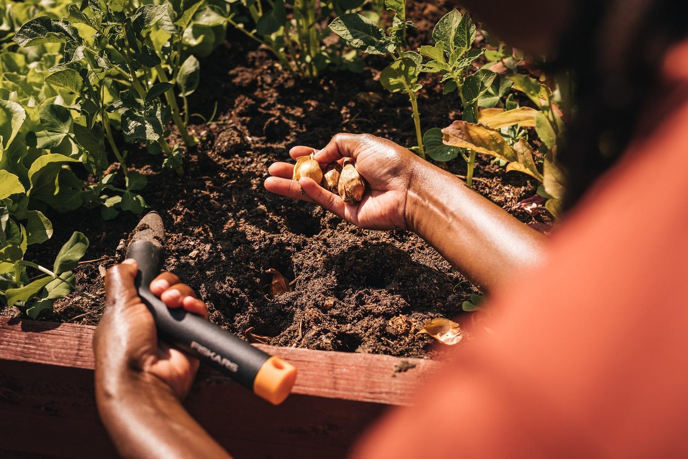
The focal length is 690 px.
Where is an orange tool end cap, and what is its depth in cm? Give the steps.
Pixel: (274, 380)
Edges: (266, 399), (284, 360)
Size in the image = sqrt((284 - 266)^2 + (399 - 360)^2) = 43 px
True size: about 3.3 cm
Depth = focal length * true size / size in the image = 690 * 3.3 / 43 = 53.0 cm
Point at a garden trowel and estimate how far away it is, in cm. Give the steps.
Pixel: (201, 329)
Edges: (128, 246), (278, 403)
Size in the image = sqrt((278 - 128)^2 + (403 - 246)^2) = 217 px
True size: about 17.2 cm
Depth = focal length * true size / size in the image = 690 * 17.2 / 217 = 54.7 cm
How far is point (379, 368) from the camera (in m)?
0.58
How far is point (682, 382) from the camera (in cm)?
36.3
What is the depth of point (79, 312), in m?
0.69
